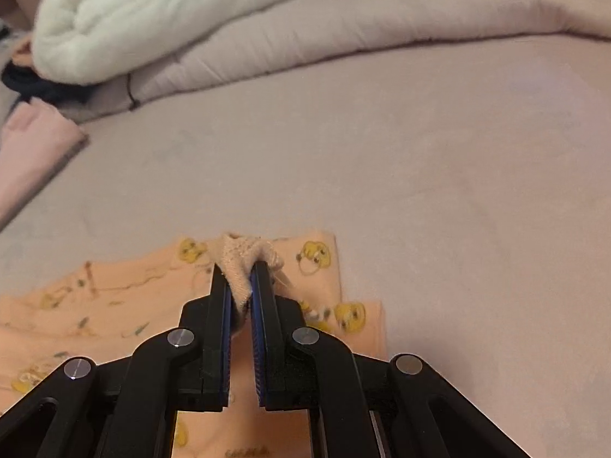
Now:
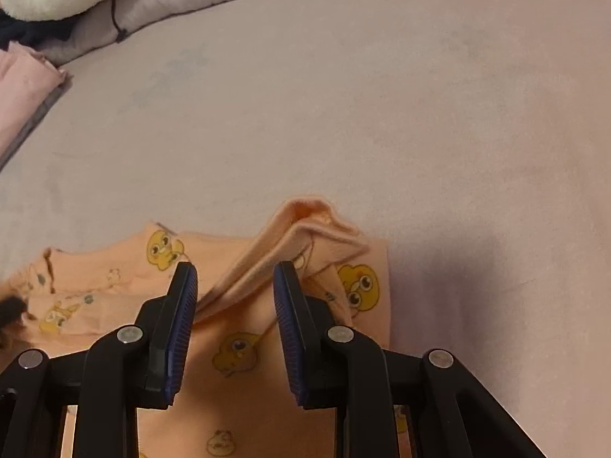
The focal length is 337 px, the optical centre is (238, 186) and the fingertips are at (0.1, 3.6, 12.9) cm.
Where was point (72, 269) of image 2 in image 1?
[113, 273]
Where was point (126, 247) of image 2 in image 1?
[164, 256]
